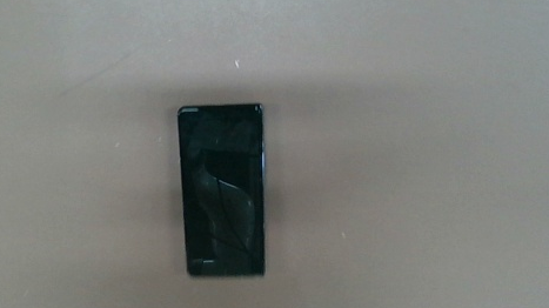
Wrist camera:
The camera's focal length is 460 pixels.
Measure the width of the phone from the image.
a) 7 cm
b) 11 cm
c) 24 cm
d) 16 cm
a)
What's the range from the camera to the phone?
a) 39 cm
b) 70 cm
a)
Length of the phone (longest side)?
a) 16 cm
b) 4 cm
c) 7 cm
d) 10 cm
a)
